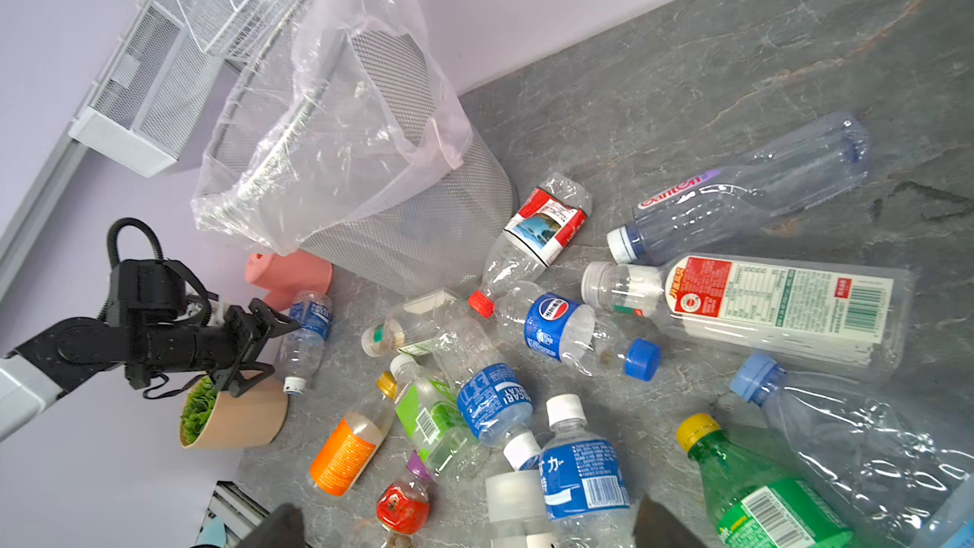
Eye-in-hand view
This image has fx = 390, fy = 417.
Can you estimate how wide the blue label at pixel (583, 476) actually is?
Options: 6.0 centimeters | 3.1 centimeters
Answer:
6.0 centimeters
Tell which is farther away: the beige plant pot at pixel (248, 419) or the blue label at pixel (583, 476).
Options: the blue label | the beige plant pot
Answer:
the beige plant pot
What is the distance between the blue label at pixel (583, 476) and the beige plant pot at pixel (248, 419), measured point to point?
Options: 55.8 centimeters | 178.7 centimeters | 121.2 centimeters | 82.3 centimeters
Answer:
55.8 centimeters
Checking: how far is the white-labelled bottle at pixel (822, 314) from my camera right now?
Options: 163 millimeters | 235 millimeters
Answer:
235 millimeters
